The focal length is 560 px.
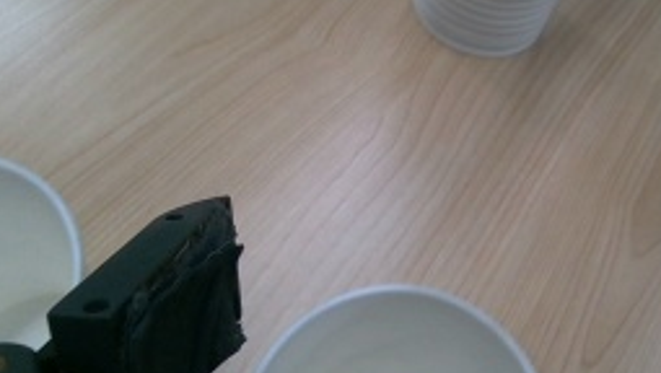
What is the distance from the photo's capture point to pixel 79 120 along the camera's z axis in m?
0.255

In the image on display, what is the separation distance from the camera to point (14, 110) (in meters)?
0.256

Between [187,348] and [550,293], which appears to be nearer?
[187,348]

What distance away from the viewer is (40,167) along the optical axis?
24.2 cm

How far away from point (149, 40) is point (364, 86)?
0.102 meters

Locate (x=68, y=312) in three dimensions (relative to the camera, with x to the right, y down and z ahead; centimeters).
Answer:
(-2.9, 1.4, 6.7)

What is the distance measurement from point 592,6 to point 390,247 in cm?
19.6

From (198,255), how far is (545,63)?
25.0cm

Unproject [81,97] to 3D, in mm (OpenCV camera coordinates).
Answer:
(-106, -38, 261)

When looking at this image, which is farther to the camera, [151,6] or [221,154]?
[151,6]

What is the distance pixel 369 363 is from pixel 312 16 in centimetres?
17.8

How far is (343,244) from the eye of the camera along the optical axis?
9.01 inches

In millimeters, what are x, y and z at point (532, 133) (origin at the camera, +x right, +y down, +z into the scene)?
(97, -26, 262)

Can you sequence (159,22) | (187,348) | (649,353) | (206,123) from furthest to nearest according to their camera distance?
1. (159,22)
2. (206,123)
3. (649,353)
4. (187,348)

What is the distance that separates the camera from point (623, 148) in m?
0.260

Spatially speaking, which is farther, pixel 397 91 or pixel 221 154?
pixel 397 91

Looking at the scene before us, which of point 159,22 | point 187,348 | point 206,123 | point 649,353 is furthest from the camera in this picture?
point 159,22

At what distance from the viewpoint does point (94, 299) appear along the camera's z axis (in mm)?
70

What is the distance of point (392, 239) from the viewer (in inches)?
9.09

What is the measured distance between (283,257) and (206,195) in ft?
0.139

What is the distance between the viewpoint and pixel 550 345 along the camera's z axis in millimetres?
209

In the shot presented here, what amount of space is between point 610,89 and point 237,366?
225 millimetres

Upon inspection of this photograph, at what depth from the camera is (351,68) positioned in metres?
0.277
